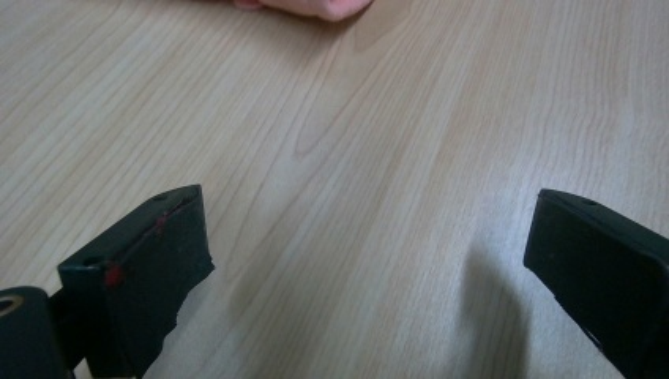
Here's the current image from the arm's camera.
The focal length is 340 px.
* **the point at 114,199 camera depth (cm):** 12
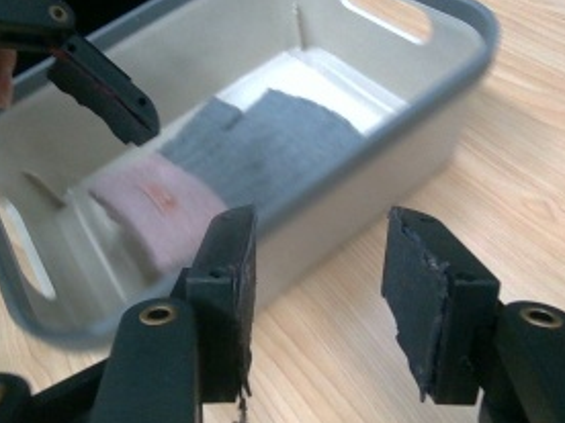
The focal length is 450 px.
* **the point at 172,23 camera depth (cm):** 31
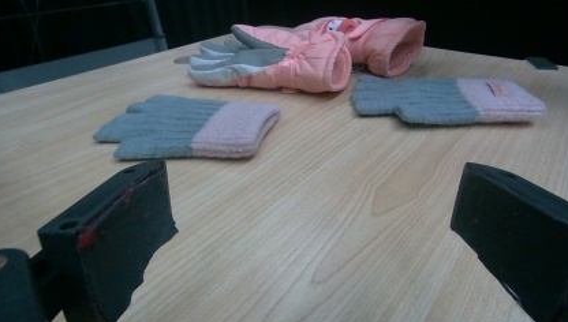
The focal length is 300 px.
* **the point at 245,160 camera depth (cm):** 23
